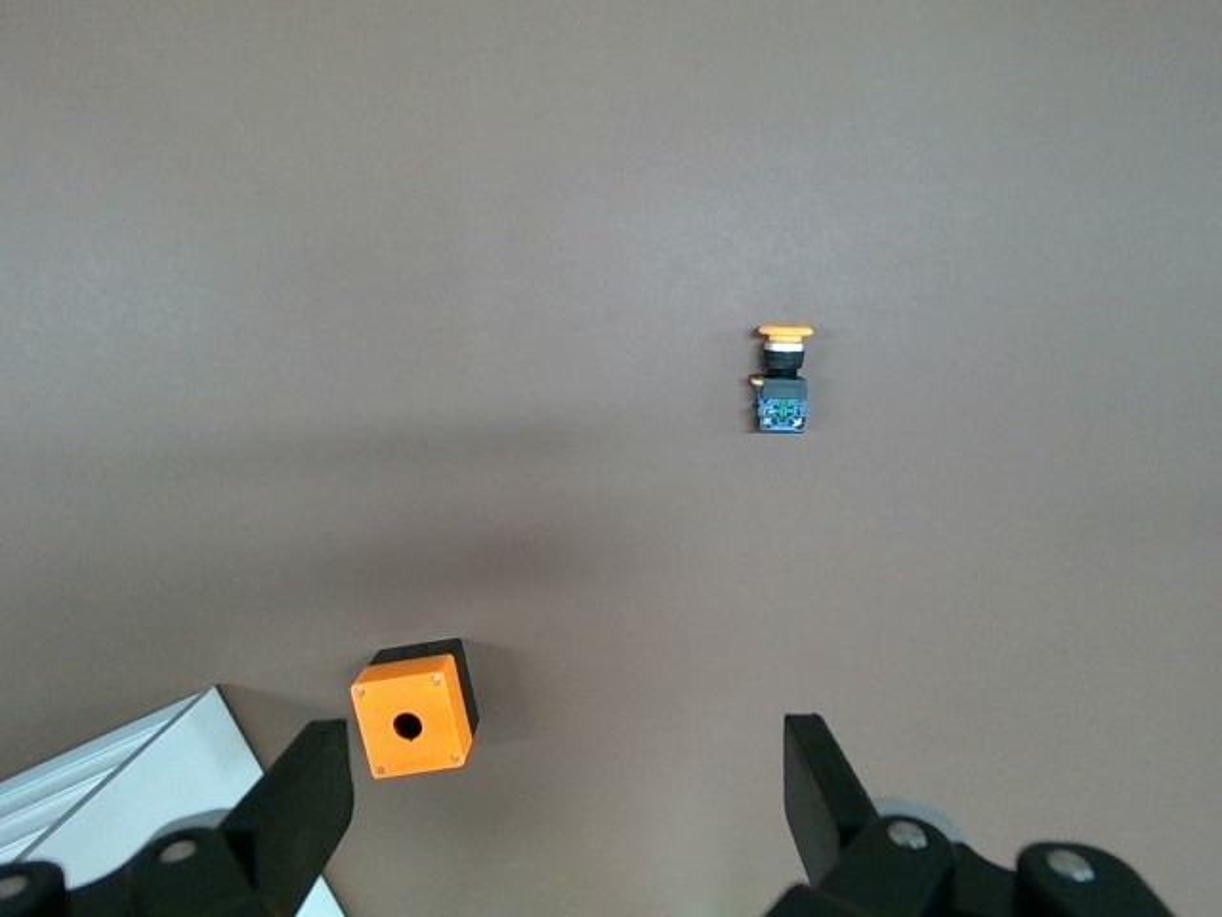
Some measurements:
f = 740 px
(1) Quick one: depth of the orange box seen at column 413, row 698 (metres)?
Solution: 0.546
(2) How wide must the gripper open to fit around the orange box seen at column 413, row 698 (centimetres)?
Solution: 8.6
